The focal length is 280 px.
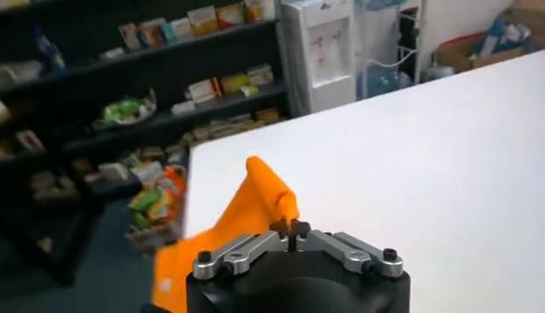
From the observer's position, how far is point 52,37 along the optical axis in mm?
1505

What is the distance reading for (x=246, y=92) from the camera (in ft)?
5.441

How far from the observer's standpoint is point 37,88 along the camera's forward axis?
1593mm

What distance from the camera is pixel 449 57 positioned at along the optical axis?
1.979m

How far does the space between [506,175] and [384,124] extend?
223 mm

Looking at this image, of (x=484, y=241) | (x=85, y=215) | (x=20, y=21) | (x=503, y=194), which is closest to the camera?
(x=484, y=241)

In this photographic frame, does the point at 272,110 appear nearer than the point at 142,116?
No

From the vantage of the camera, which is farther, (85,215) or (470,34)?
(470,34)

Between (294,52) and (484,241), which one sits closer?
(484,241)

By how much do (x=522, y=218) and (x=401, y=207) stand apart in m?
0.142

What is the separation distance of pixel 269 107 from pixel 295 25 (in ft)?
2.145

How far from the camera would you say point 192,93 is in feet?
5.586

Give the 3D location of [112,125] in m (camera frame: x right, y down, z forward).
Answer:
(-0.932, -0.193, 1.596)

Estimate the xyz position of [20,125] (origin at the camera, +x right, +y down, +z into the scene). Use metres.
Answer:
(-1.496, -0.198, 1.629)

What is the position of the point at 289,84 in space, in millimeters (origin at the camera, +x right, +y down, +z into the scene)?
(94, -470, 1768)

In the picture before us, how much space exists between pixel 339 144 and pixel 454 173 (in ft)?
0.662

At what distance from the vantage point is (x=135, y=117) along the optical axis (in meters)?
1.581

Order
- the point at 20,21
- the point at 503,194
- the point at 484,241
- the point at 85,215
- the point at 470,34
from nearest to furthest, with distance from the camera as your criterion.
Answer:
the point at 484,241
the point at 503,194
the point at 20,21
the point at 85,215
the point at 470,34

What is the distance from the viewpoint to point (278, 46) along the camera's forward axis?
1.746 metres

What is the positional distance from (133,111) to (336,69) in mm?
1181

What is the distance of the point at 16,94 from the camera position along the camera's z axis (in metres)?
1.552

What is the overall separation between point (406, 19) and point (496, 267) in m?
1.829

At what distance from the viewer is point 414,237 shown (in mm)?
363
